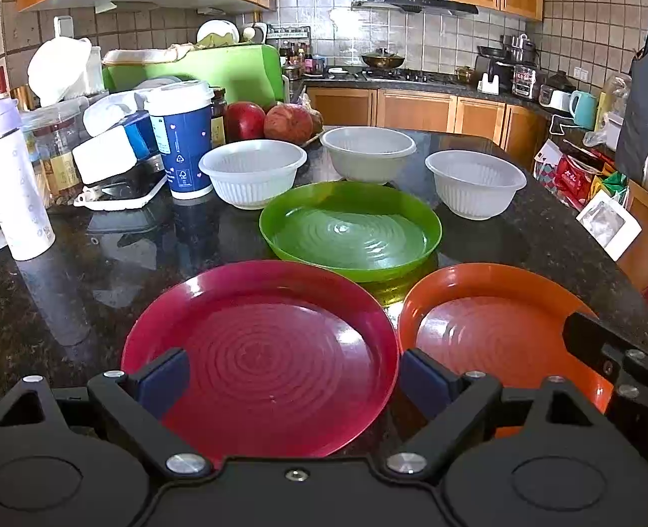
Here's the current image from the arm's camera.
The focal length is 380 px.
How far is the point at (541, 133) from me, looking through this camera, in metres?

Approx. 2.392 m.

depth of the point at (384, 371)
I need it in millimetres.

Approx. 233 mm.

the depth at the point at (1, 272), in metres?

Approx. 0.323 m.

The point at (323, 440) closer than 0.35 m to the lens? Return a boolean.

True

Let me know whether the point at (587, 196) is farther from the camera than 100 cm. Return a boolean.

True

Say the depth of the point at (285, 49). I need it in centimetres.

Approx. 255.8 cm.

